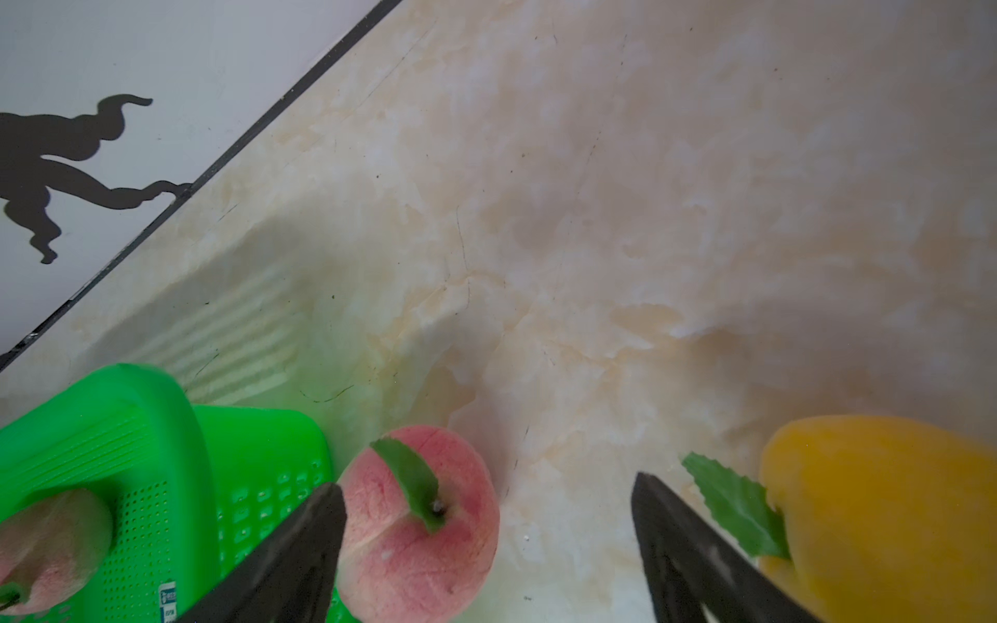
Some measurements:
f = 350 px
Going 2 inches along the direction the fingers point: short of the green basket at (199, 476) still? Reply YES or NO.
NO.
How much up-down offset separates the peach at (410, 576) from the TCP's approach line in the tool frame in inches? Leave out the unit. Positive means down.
1.8
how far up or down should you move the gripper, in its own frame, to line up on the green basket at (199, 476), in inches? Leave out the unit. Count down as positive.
1.0
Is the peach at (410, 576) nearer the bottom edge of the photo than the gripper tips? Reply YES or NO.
YES.
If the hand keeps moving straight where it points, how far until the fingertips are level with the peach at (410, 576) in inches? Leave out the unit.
0.2
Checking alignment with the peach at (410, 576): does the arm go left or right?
left
